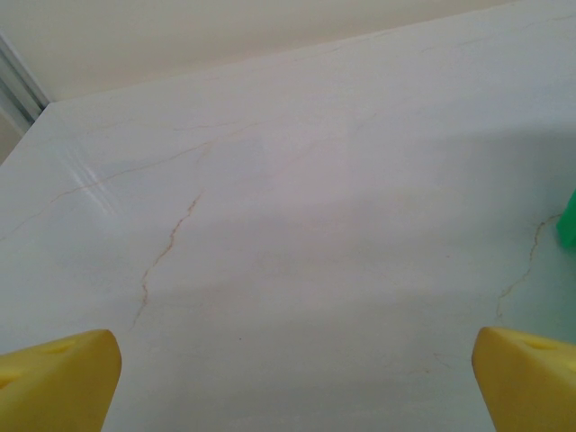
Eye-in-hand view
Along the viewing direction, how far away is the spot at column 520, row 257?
17.6 cm
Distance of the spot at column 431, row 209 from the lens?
20.7 cm
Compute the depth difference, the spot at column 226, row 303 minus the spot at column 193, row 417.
3.6 cm
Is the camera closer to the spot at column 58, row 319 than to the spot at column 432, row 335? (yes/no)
no
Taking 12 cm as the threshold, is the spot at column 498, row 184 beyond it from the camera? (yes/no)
yes
